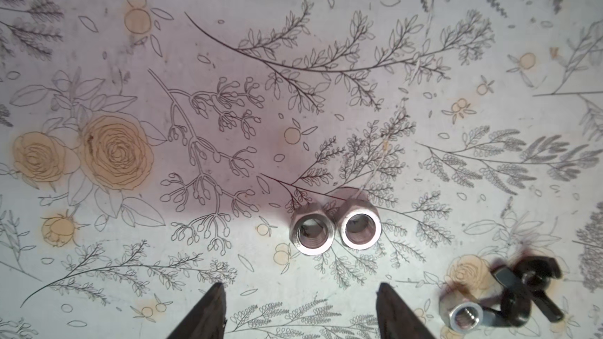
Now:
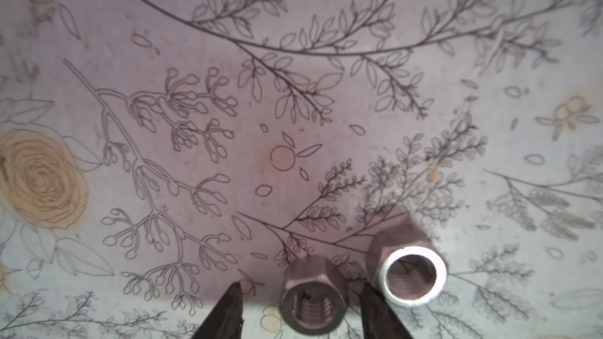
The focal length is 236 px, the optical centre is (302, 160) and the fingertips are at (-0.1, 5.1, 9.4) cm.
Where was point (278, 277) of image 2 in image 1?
[287, 220]
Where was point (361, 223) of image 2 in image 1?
[343, 179]
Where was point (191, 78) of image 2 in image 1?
[234, 83]
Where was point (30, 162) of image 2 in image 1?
[112, 139]
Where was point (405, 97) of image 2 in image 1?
[367, 97]
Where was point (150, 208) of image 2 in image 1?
[198, 172]
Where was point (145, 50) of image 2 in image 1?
[206, 65]
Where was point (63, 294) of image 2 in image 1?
[121, 243]
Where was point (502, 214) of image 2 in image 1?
[428, 170]
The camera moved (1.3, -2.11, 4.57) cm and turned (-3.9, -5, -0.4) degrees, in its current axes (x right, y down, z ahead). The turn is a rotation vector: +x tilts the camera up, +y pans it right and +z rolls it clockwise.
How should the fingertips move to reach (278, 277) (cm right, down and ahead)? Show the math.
In image 1: (287, 220)
Lens distortion: small
Corrected for the turn = (287, 220) rotated by (3.9, 5, 0.4) degrees = (307, 203)
Parallax in y = 203 − 277 = -74 px
Pixels from centre = 203 − 160 = 43 px
Depth = (focal length × move down − pixels from centre × move ahead) ÷ parallax = (236 × (-2.11) − 43 × 4.57) ÷ (-74) = (-497.96 − 196.51) ÷ (-74) = -694.47 ÷ (-74) = 9.4 cm
Right of the camera ≈ -0.9 cm
Down from the camera ≈ 4.3 cm
Offset = (right, down, depth) − fingertips = (-0.9, 4.3, 9.4) − (-0.1, 5.1, 9.4) = (-0.8, -0.8, 0.0) cm
Between the fingers? yes
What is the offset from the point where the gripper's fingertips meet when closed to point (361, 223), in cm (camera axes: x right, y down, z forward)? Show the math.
In image 1: (343, 179)
Lens distortion: small
Corrected for the turn = (343, 179) rotated by (3.9, 5, 0.4) degrees = (364, 163)
Parallax in y = 163 − 223 = -60 px
Pixels from centre = 163 − 160 = 3 px
Depth = (focal length × move down − pixels from centre × move ahead) ÷ parallax = (236 × (-2.11) − 3 × 4.57) ÷ (-60) = (-497.96 − 13.71) ÷ (-60) = -511.67 ÷ (-60) = 8.5 cm
Right of the camera ≈ 2.1 cm
Down from the camera ≈ 2.1 cm
Offset = (right, down, depth) − fingertips = (2.1, 2.1, 8.5) − (-0.1, 5.1, 9.4) = (2.2, -3.0, -0.9) cm
Between the fingers? no
